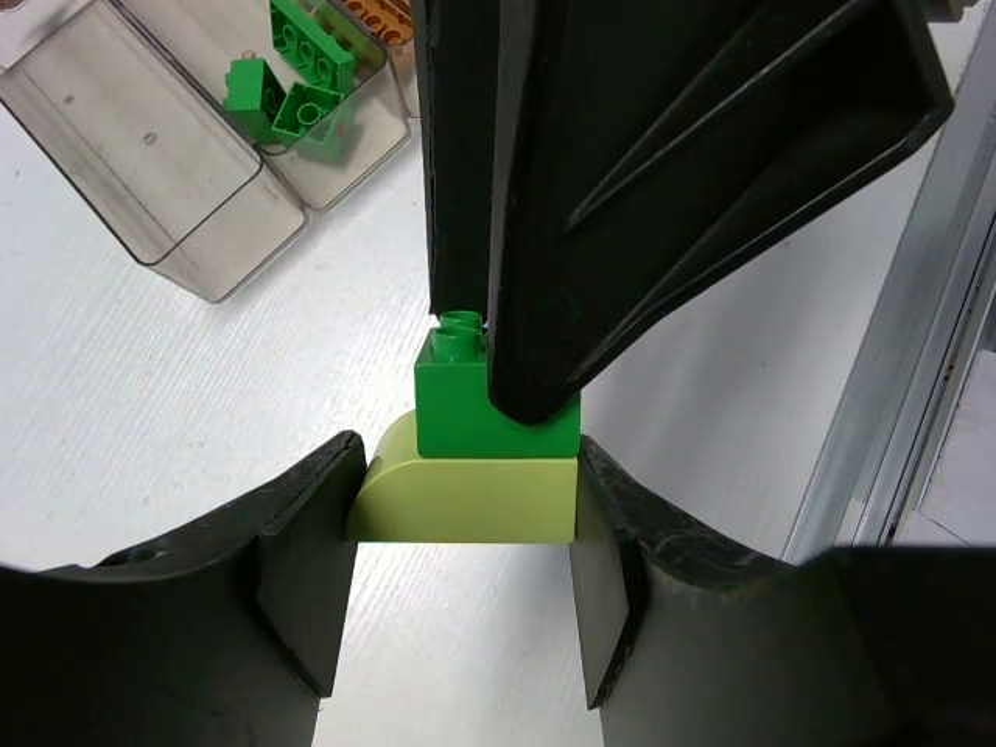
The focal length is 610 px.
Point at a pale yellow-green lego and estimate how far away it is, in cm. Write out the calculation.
Position in the image: (413, 498)
Edge pixels: (367, 475), (574, 481)
Span in pixels = √((574 - 367)² + (481 - 475)²) = 207 px
True span ≈ 4.1 cm
Distance from the camera = focal length × true span / span in pixels = 610 × 4.1 / 207 = 12.1 cm
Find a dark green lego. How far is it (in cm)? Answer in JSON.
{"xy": [254, 100], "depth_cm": 32.5}
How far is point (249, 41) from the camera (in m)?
0.373
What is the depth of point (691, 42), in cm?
8.1
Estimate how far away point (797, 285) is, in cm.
31.7
